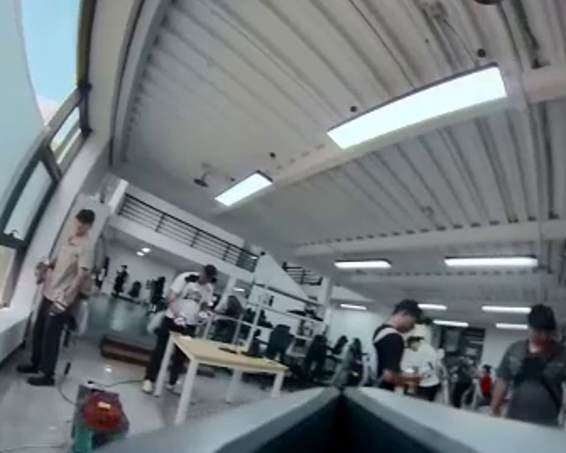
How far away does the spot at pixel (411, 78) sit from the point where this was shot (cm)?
147.3
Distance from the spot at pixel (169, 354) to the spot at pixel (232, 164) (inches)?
91.4
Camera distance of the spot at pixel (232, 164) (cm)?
325.0
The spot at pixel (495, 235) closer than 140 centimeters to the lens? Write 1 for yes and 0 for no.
0
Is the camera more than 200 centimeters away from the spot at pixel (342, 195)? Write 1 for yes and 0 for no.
1
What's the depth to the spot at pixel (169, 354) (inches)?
99.3
